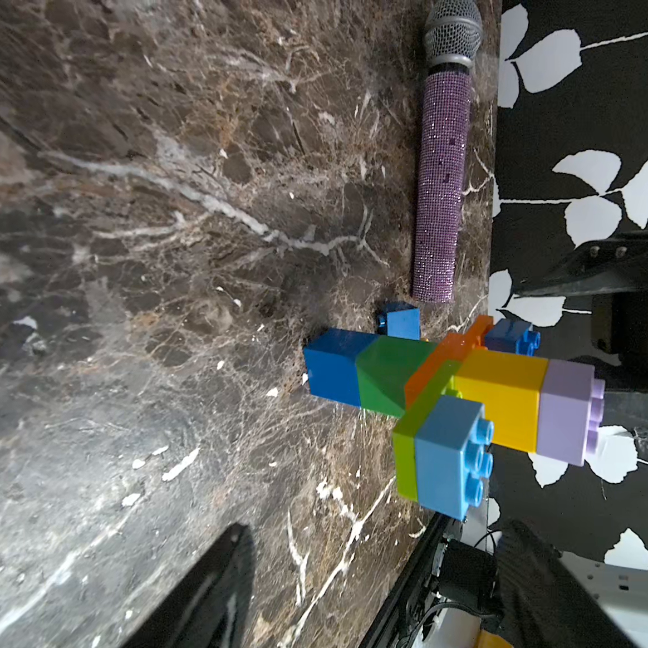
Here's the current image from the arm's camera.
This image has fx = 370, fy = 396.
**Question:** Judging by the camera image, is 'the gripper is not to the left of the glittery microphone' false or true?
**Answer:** false

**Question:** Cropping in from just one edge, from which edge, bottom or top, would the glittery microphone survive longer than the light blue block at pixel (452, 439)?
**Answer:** bottom

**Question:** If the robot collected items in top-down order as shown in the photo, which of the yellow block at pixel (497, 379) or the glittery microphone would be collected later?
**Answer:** the yellow block

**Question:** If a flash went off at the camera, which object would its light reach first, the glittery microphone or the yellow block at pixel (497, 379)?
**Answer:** the yellow block

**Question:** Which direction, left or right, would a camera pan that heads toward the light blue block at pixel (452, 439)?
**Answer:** right

